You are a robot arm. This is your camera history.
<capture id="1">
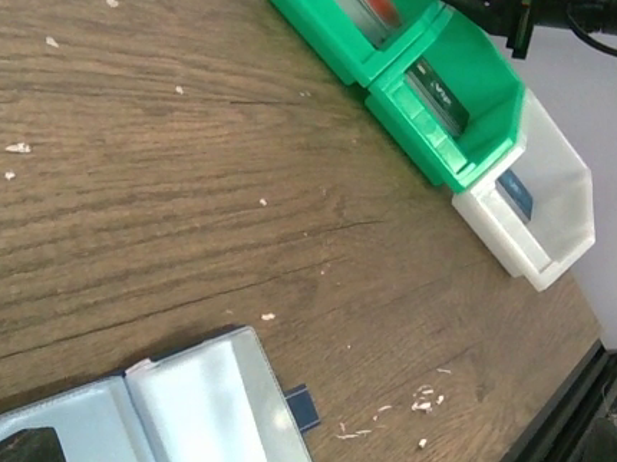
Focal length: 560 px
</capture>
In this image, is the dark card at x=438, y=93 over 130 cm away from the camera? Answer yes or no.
No
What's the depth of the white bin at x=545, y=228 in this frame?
Approx. 56.6 cm
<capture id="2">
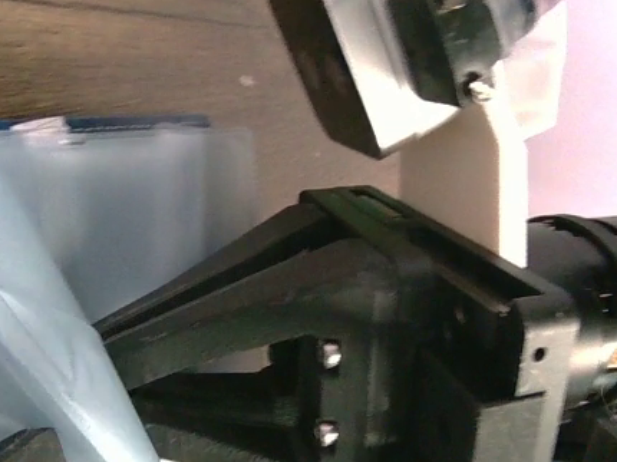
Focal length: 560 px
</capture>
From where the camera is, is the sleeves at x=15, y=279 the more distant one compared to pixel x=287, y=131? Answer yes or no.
No
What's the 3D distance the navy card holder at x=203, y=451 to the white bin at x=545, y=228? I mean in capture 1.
Approx. 45.1 cm
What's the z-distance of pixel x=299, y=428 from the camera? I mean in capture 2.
Approx. 14.0 cm
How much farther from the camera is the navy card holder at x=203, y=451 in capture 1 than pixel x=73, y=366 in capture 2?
12.3 cm
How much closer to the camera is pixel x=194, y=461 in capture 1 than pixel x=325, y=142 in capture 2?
4.6 cm
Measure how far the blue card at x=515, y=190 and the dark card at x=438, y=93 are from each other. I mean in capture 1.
Approx. 13.6 cm
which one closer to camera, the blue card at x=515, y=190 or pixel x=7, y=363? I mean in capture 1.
Pixel x=7, y=363
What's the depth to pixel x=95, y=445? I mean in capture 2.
Approx. 10.6 cm
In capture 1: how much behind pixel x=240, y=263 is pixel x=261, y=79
Approx. 10.2 cm
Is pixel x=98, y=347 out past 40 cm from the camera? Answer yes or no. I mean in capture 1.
No
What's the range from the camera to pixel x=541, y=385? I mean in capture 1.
Approx. 48.0 cm
